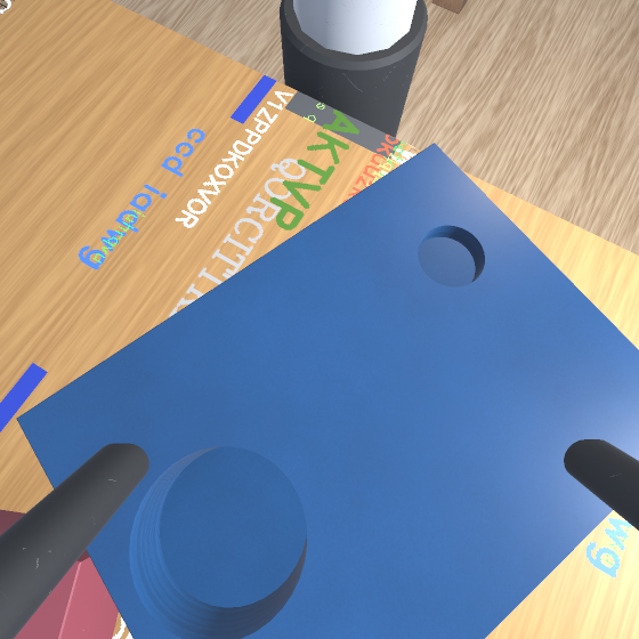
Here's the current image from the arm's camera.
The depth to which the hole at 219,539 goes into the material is 0.9 inches.
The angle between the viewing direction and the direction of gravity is 16°.
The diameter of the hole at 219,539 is 1.9 inches.
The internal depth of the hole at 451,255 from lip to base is 0.3 inches.
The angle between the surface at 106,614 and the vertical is 0°.
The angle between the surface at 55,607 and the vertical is 90°.
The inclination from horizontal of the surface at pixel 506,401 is 0°.
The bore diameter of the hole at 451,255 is 0.9 inches.
